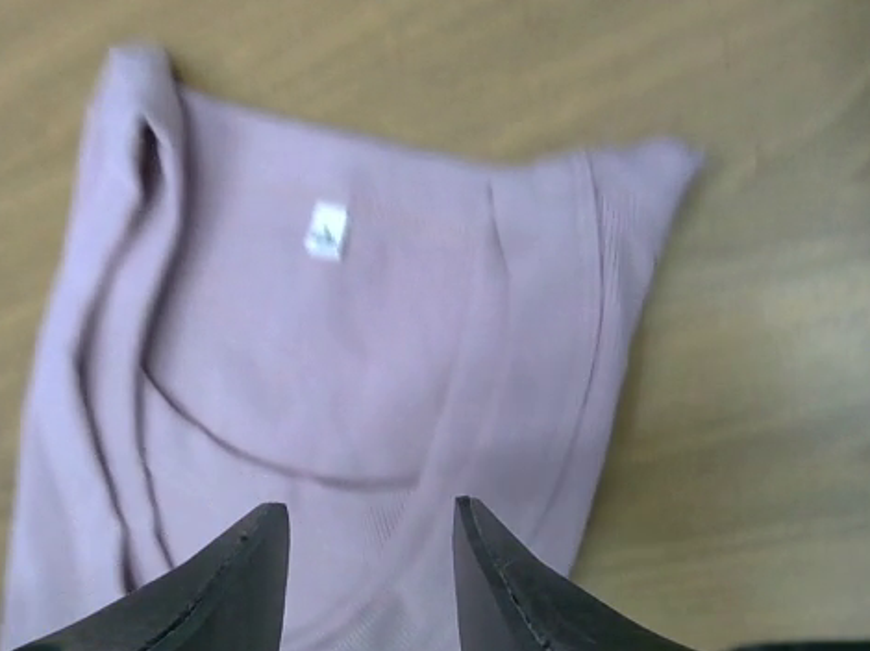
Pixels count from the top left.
my fingertips and the pink cloth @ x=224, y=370, less than 6cm apart?
no
